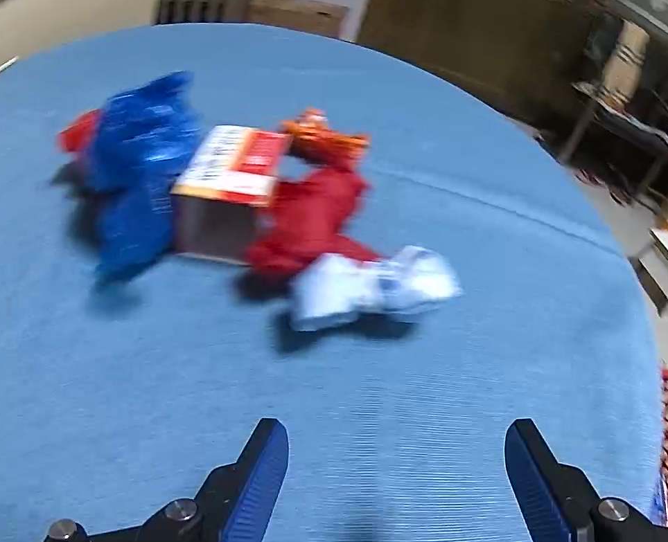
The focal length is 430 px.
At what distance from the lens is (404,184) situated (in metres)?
0.347

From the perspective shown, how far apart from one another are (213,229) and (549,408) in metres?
0.217

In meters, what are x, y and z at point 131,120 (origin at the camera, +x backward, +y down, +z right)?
(-0.194, -0.080, -0.107)

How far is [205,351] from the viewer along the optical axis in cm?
20.2

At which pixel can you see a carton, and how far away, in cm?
(229, 190), 22.2 cm

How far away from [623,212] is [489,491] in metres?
2.359

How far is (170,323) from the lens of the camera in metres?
0.210

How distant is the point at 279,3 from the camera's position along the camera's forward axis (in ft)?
6.329

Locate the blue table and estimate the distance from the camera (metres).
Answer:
(48, 397), 0.165 metres

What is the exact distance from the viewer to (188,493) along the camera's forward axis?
0.152 meters

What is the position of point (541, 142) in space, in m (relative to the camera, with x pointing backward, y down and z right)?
(-2.248, -0.805, 1.207)

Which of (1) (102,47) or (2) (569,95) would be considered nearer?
(1) (102,47)

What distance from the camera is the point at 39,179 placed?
273mm

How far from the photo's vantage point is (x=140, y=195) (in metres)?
0.203

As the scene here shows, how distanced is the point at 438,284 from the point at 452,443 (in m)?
0.081

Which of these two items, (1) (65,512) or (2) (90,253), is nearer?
(1) (65,512)

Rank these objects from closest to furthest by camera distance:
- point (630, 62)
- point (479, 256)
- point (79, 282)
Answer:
point (79, 282), point (479, 256), point (630, 62)

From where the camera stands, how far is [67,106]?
14.16 inches

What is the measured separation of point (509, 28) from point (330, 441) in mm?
2682
